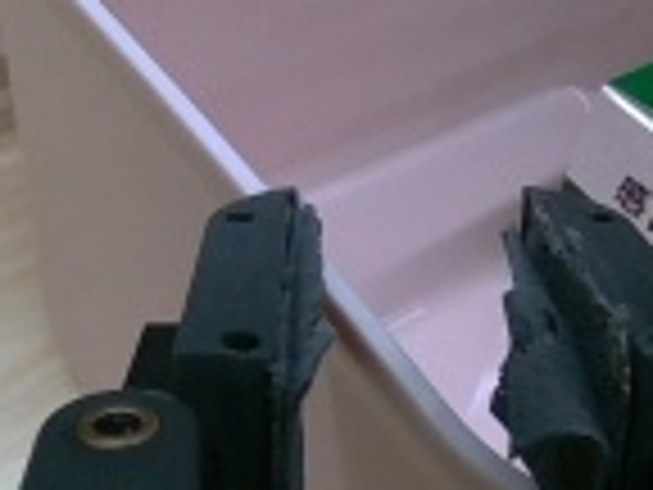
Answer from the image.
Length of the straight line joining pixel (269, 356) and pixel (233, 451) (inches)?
Approx. 0.3 in.
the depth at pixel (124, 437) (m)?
Approx. 0.068 m.
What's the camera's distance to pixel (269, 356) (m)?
Approx. 0.073 m.
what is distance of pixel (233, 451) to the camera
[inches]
Approx. 2.9 in.
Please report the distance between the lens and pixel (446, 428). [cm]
Approx. 8.2 cm.
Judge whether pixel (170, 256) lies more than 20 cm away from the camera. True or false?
False.
